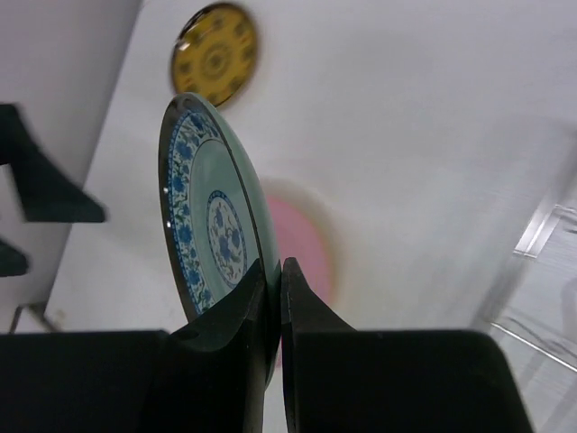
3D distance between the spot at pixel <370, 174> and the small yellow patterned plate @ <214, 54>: 11.4 inches
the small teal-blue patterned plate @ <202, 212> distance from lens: 8.2 inches
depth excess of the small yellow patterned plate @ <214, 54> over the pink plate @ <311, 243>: 3.9 inches
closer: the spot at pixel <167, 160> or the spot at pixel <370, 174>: the spot at pixel <167, 160>
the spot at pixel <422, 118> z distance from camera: 14.1 inches
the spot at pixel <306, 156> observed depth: 16.4 inches
